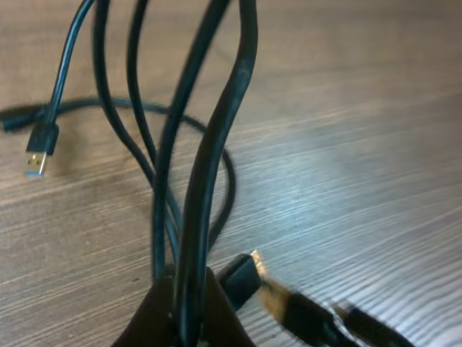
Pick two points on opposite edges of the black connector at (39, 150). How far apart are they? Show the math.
Actual size: about 3.3 cm
Edges: (32, 175), (47, 123)
Size in the image = sqrt((47 - 32)^2 + (175 - 123)^2) = 54 px
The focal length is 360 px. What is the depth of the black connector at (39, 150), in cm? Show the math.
Depth = focal length * actual size / size in the image = 360 * 3.3 / 54 = 22.0 cm
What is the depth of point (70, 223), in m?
0.234
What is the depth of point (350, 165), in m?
0.337
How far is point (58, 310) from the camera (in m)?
0.222
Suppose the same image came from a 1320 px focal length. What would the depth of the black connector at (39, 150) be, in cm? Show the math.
Depth = focal length * actual size / size in the image = 1320 * 3.3 / 54 = 80.7 cm
